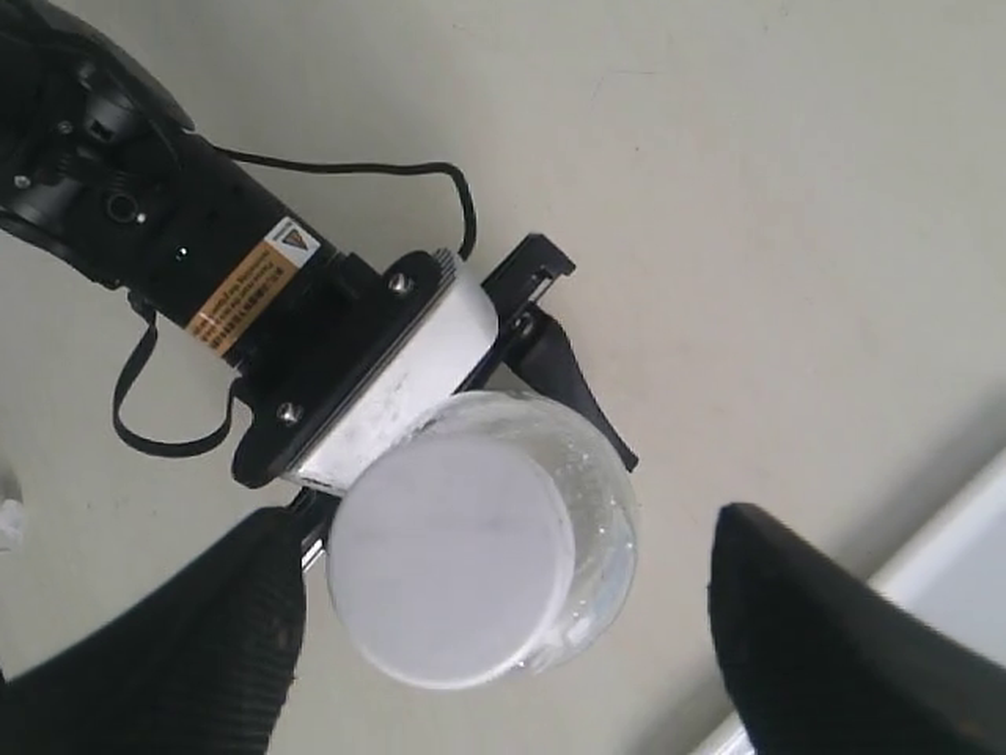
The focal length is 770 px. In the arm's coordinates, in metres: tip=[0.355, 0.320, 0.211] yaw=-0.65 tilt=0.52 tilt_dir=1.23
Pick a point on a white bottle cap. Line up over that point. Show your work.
White bottle cap: pixel (448, 557)
Where the gripper would land: (512, 563)
Offset right in the picture ≈ -0.010 m
Offset up in the picture ≈ 0.001 m
Picture right, in the arm's axes = (cos(yaw), sin(yaw)) = (cos(-0.65), sin(-0.65)) = (0.796, -0.605)
Picture up, in the arm's axes = (-sin(yaw), cos(yaw)) = (0.605, 0.796)
Move = offset right × picture right + offset up × picture up = -0.010 × (0.796, -0.605) + 0.001 × (0.605, 0.796) = (-0.007, 0.007) m
Target = tip + move = (0.355, 0.320) + (-0.007, 0.007) = (0.348, 0.327) m
Length of the move = √((-0.007)² + 0.007²) = 0.010 m
Already lined up (within 0.02 m)? 0.010 < 0.02, so yes
